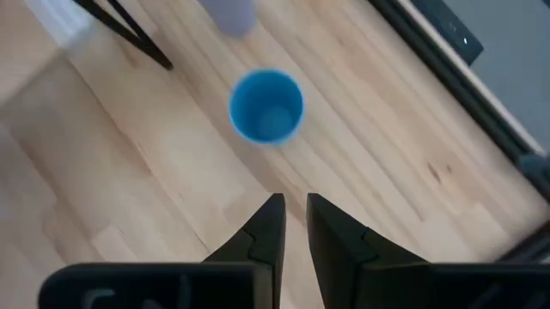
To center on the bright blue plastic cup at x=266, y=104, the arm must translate left.
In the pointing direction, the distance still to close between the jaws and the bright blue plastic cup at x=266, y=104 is 11.3 in.
